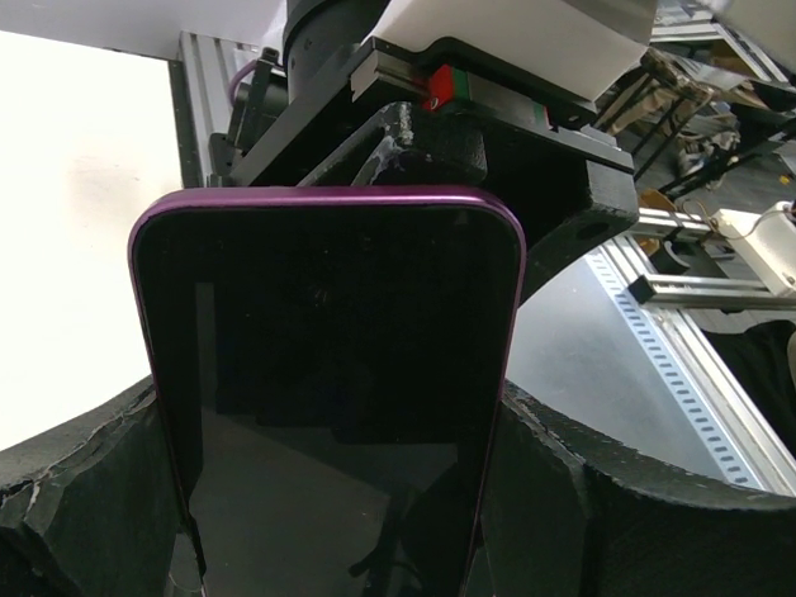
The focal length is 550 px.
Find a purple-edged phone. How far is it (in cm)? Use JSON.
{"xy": [327, 294], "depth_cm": 9.7}
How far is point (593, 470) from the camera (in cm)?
7.6
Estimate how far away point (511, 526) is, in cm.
10.5
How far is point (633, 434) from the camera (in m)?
0.46
